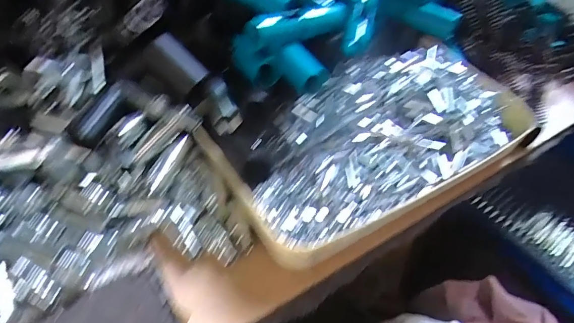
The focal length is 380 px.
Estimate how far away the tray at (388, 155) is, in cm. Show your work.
Edge pixels: (261, 239), (512, 92)
Physical size ≈ 30.8 cm
Apparent size = sqrt((512 - 261)^2 + (239 - 92)^2) = 291 px
Distance from the camera = focal length * physical size / apparent size = 380 * 30.8 / 291 = 40.2 cm
